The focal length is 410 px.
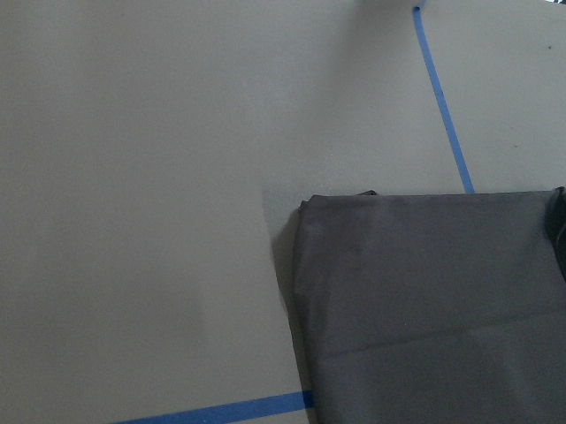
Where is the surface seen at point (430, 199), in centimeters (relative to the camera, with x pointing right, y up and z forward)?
(12.0, 1.3, 33.7)

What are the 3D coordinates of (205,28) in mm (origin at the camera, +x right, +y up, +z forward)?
(-63, 150, 332)

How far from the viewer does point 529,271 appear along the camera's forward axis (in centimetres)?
34.2

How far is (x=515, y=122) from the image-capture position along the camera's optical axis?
1.336 ft

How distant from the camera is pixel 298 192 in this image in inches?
11.96

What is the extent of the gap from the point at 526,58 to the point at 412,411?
39.8cm

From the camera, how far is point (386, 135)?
349 millimetres

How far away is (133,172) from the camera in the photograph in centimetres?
27.1

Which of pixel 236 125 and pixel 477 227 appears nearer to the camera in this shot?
pixel 236 125

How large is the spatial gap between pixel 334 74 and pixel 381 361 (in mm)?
235

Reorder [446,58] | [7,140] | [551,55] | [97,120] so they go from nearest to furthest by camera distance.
1. [7,140]
2. [97,120]
3. [446,58]
4. [551,55]

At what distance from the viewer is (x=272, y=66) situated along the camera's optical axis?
33.9 cm

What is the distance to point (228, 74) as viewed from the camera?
32.2 cm

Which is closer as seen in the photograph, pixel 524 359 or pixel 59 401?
pixel 59 401

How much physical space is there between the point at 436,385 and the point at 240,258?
0.521 feet

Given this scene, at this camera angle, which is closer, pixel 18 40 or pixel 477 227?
pixel 18 40

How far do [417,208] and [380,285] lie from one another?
7.6 centimetres

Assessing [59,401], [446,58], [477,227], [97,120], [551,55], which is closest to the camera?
[59,401]

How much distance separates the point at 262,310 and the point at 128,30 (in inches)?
9.02

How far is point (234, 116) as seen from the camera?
311mm

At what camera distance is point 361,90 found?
1.178ft

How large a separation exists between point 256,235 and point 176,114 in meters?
0.105

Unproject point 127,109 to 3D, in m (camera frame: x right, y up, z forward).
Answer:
(-0.108, 0.073, 0.285)
